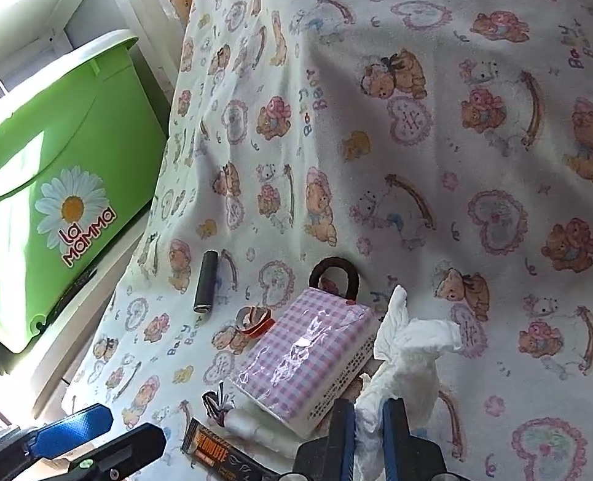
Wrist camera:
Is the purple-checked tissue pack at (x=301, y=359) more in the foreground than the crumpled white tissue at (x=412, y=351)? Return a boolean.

False

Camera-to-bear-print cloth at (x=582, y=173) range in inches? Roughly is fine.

6 inches from the camera.

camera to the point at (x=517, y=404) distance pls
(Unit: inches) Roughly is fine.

Maybe 5 inches.

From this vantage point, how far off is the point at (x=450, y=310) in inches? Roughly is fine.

7 inches from the camera.

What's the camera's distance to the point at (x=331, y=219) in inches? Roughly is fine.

9 inches, roughly.

